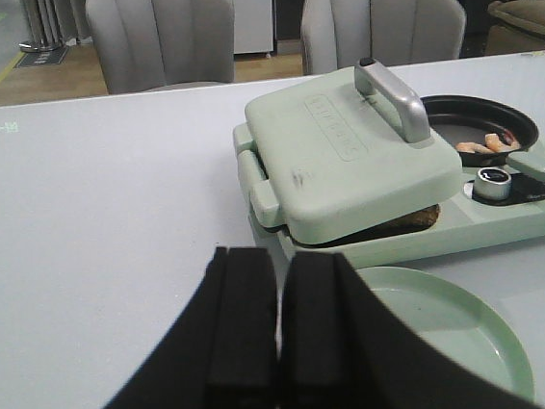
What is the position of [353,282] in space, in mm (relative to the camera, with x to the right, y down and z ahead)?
(16, 16, 96)

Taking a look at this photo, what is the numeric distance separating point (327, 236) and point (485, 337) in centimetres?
15.2

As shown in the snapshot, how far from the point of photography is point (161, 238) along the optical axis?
1.739ft

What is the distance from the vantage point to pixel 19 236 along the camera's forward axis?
0.542m

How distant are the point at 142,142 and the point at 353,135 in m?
0.378

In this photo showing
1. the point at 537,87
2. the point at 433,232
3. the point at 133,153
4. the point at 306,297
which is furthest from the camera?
the point at 537,87

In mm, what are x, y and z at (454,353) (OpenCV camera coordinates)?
(147, 120, 390)

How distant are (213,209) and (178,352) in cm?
49.8

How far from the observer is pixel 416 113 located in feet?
1.380

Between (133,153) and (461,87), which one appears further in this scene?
(461,87)

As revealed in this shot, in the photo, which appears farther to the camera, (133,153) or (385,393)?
(133,153)

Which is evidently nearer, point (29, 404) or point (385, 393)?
point (385, 393)

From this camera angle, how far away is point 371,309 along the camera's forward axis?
8.6cm

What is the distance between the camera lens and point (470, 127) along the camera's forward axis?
0.611 metres

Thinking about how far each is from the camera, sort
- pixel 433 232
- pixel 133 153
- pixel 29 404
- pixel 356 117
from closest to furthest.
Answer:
pixel 29 404
pixel 433 232
pixel 356 117
pixel 133 153

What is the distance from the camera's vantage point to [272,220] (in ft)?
1.418

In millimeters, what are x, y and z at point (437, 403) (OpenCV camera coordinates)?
(21, 25, 62)

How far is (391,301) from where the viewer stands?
43.2 centimetres

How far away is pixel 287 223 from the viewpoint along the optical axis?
41.7 centimetres

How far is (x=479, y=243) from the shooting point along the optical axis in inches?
18.12

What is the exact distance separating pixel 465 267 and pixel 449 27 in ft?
3.400

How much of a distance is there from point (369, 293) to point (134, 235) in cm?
47.7

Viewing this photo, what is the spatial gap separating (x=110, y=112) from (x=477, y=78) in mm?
691
